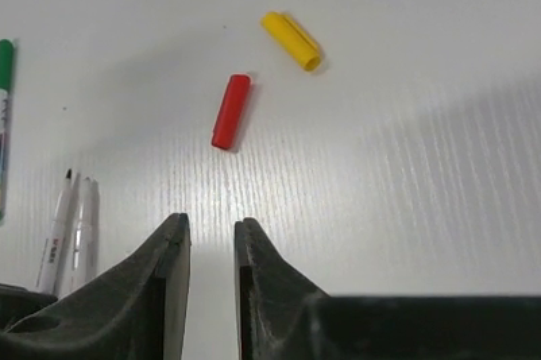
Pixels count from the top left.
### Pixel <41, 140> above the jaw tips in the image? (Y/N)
Y.

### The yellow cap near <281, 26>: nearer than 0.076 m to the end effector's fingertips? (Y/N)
N

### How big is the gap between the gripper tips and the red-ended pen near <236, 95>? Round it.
0.15 m from the fingertips.

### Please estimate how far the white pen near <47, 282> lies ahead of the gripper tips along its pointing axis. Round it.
0.07 m in the pointing direction.

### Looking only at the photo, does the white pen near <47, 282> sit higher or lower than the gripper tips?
The white pen near <47, 282> is lower in the photo.

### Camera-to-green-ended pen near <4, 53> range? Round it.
Approximately 0.40 m.

